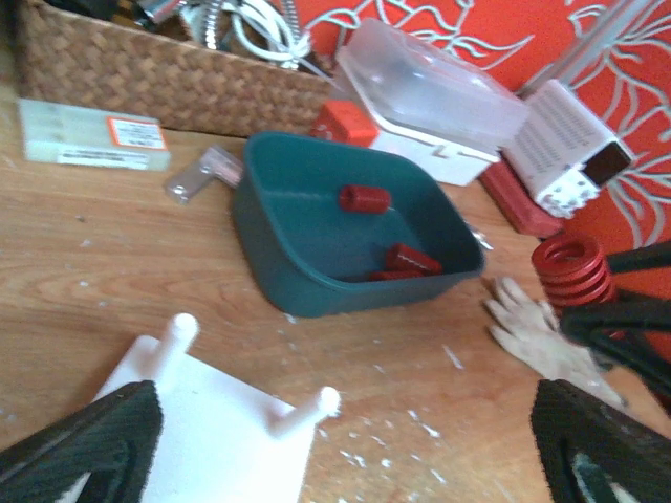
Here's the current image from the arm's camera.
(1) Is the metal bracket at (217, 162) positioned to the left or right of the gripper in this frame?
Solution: Left for the metal bracket at (217, 162).
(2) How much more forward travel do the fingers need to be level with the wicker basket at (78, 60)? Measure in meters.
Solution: That'd be 0.249m.
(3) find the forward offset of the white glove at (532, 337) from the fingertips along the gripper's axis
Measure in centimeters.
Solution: Roughly 32.2cm.
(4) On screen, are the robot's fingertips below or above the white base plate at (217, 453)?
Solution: In the image, the robot's fingertips are above the white base plate at (217, 453).
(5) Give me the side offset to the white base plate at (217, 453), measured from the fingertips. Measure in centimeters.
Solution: 6.9cm to the left to line up with the white base plate at (217, 453).
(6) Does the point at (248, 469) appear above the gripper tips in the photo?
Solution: No.
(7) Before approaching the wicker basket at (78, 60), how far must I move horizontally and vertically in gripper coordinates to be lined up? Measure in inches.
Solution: Aligning the claw with the wicker basket at (78, 60) in the gripper's own frame takes 7.6in to the left and 2.9in up.
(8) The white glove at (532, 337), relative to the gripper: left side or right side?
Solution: right
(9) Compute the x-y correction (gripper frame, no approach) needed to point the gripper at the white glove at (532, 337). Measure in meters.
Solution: The alignment correction needed for the white glove at (532, 337) in the tool frame is 0.219m to the right and 0.222m down.
